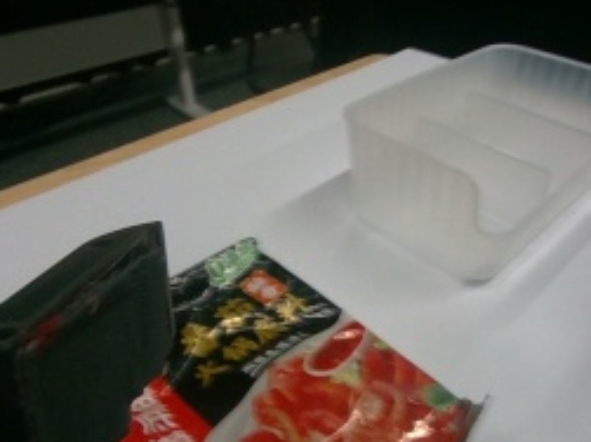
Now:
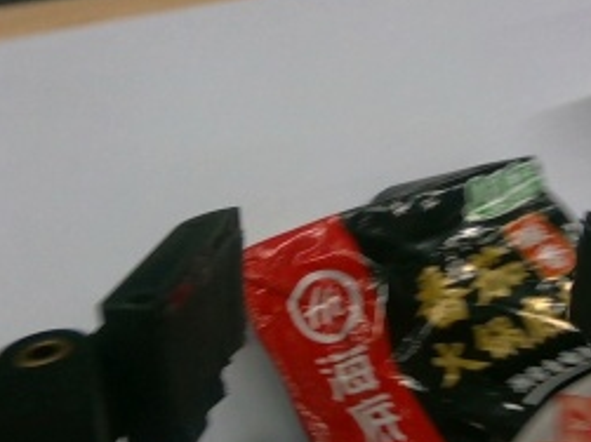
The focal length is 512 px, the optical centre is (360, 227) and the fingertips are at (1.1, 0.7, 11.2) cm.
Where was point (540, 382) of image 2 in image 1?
[259, 363]
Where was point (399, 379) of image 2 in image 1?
[172, 393]
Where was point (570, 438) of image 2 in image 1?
[276, 384]
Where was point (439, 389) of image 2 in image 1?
[199, 390]
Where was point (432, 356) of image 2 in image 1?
[194, 373]
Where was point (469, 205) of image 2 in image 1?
[212, 276]
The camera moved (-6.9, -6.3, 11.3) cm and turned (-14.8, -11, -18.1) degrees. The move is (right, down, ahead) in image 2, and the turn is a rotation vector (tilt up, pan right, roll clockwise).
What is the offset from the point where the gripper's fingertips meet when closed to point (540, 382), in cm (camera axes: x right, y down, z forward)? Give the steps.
Match in image 1: (259, 363)
Lens distortion: small
With the camera's turn undone = (259, 363) rotated by (14.8, 11, 18.1) degrees = (344, 207)
Shift in x = 344 - 540 = -196 px
Pixels from centre = 344 - 360 = -16 px
Depth = (focal length × move right - pixels from centre × move ahead) / shift = (512 × (-6.9) - (-16) × 11.3) / (-196) = (-3532.8 - (-180.8)) / (-196) = -3352 / (-196) = 17.1 cm
Right of the camera = (x - centre x) × depth / focal length = (540 - 360) × 17.1 / 512 = 6.0 cm
Down from the camera = (y - centre y) × depth / focal length = (382 - 227) × 17.1 / 512 = 5.2 cm
Offset = (right, down, depth) - fingertips = (6.0, 5.2, 17.1) - (1.1, 0.7, 11.2) = (4.9, 4.5, 5.9) cm
Would closing now pinch that exact spot? no
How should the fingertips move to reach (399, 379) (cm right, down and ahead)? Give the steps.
Match in image 1: (172, 393)
Lens distortion: small
With the camera's turn undone = (172, 393) rotated by (14.8, 11, 18.1) degrees = (263, 207)
Shift in y = 207 - 379 = -172 px
Pixels from centre = 207 - 227 = -20 px
Depth = (focal length × move down - pixels from centre × move ahead) / shift = (512 × (-6.3) - (-20) × 11.3) / (-172) = (-3225.6 - (-226)) / (-172) = -2999.6 / (-172) = 17.4 cm
Right of the camera = (x - centre x) × depth / focal length = (399 - 360) × 17.4 / 512 = 1.3 cm
Down from the camera = (y - centre y) × depth / focal length = (379 - 227) × 17.4 / 512 = 5.2 cm
Offset = (right, down, depth) - fingertips = (1.3, 5.2, 17.4) - (1.1, 0.7, 11.2) = (0.2, 4.5, 6.2) cm
Would closing now pinch that exact spot? no
